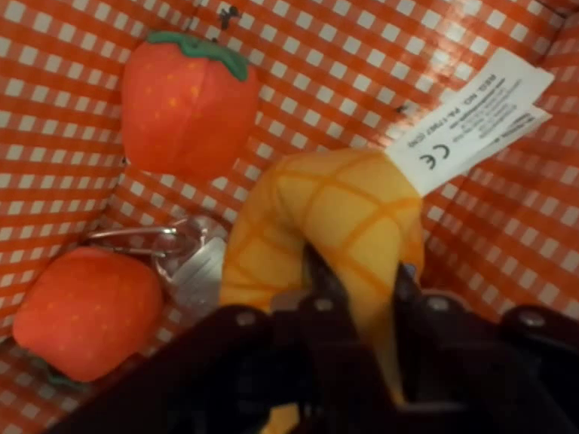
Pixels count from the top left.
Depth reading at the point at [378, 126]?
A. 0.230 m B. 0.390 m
A

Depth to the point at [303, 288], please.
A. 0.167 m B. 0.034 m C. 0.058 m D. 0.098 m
A

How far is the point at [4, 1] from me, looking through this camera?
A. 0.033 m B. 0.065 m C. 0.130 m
C

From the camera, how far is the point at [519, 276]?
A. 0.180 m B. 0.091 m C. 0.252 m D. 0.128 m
A

